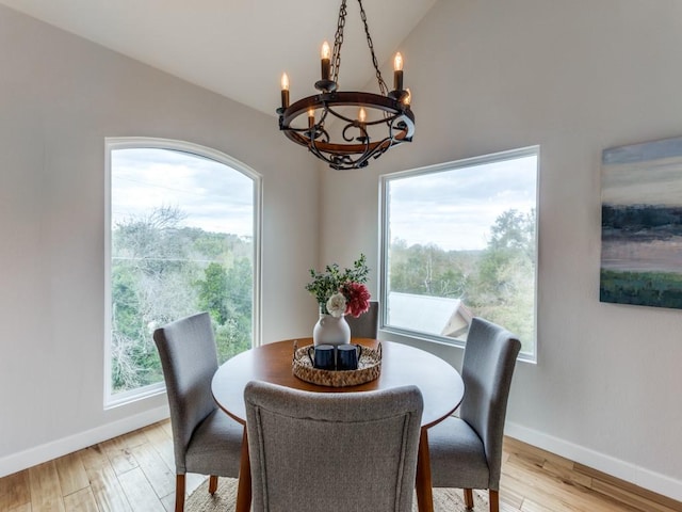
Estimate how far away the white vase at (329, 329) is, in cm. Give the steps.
Opposite edges: (313, 331), (350, 331)
Real span ≈ 18.3 cm
Apparent span = 350 - 313 = 37 px
Focal length ≈ 340 px
Depth = focal length * real span / apparent span = 340 * 18.3 / 37 = 168.2 cm
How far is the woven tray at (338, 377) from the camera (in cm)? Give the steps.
Opposite edges: (291, 367), (381, 363)
Real span ≈ 38.2 cm
Apparent span = sqrt((381 - 291)^2 + (367 - 363)^2) = 90 px
Depth = focal length * real span / apparent span = 340 * 38.2 / 90 = 144.3 cm
